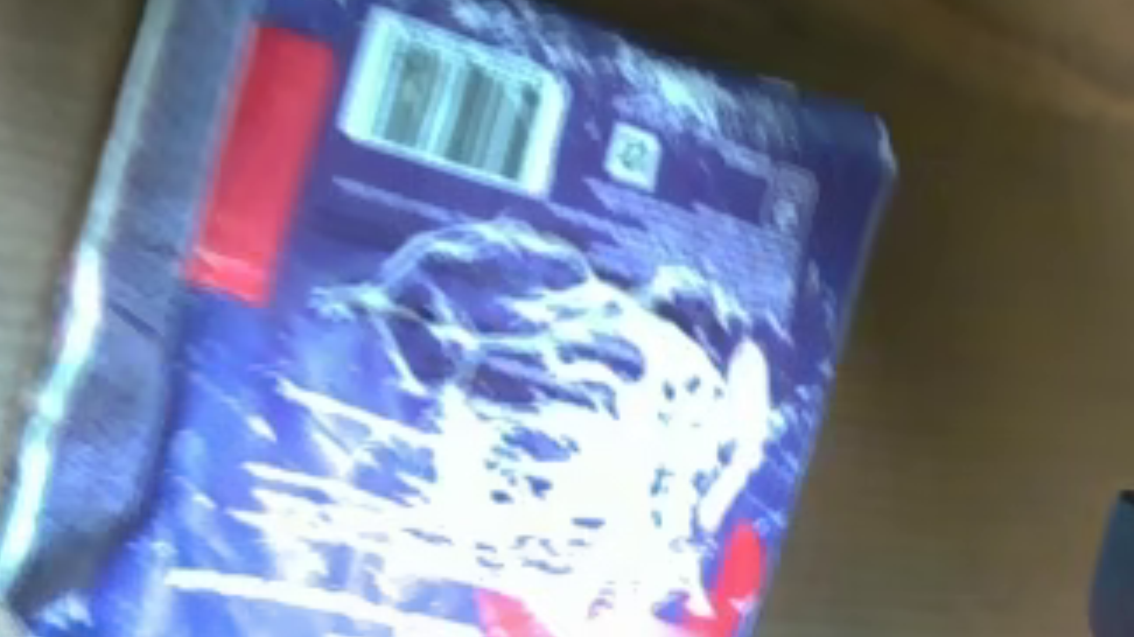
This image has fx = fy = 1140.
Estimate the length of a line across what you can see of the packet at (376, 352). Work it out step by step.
Physical size ≈ 12.9 cm
Edge pixels: (70, 259), (799, 482)
Apparent size = √((799 − 70)² + (482 − 259)²) = 762 px
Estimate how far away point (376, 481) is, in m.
0.167
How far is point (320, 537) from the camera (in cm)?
16.6
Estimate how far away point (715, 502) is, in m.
0.192
